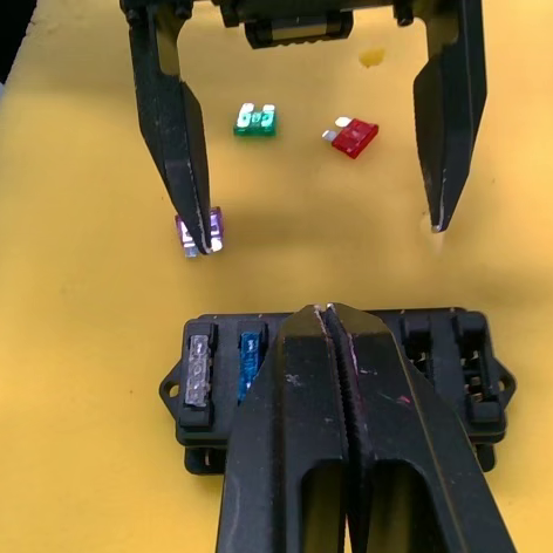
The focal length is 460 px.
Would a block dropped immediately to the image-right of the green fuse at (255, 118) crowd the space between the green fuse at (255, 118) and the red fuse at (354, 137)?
Yes

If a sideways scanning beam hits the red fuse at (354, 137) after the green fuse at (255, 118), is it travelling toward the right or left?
Right

